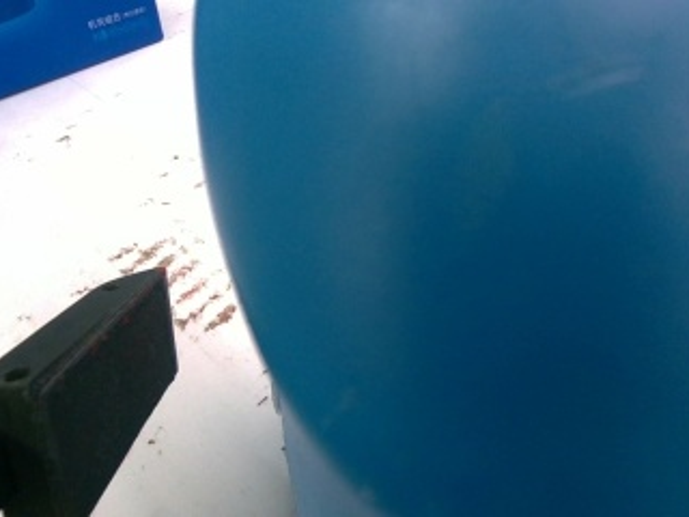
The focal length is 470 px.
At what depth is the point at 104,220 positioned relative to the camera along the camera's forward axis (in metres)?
0.246

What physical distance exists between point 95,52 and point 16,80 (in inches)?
2.35

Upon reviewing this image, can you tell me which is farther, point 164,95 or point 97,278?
point 164,95

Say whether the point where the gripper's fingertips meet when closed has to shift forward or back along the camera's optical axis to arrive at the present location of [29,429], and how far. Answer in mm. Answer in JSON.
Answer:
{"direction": "back", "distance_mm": 45}

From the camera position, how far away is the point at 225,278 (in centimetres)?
22.1

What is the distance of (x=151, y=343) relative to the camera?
3.83 inches

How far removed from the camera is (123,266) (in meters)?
0.225

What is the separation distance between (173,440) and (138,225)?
0.396 ft

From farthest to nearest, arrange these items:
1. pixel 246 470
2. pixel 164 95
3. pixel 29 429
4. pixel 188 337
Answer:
pixel 164 95 > pixel 188 337 > pixel 246 470 > pixel 29 429

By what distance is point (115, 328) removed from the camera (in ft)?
0.279

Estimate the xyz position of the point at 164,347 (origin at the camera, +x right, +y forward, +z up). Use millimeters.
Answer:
(-39, 103, -20)

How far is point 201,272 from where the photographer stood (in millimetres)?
223

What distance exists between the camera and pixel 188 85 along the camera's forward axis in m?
0.344

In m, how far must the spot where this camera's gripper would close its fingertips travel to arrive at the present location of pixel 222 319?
0.115

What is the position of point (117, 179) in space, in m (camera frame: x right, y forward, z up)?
(-0.130, 0.269, 0.045)

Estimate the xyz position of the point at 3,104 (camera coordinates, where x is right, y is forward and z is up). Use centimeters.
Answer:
(-23.5, 32.1, 10.6)

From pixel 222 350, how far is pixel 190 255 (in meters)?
0.059

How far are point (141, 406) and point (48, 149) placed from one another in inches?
10.19

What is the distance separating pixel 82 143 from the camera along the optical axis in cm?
29.3

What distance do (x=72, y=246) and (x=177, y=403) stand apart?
0.109 m

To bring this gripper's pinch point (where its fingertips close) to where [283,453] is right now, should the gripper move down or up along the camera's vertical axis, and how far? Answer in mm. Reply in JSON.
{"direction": "down", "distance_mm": 63}

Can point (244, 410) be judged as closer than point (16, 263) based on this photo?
Yes

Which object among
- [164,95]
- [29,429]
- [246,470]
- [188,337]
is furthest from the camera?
[164,95]

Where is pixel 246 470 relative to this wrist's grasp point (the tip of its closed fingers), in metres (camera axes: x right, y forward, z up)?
(-0.044, 0.051, -0.068)

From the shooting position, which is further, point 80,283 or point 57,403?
point 80,283

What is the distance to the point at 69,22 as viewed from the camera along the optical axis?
1.087ft

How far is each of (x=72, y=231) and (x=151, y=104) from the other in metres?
0.126
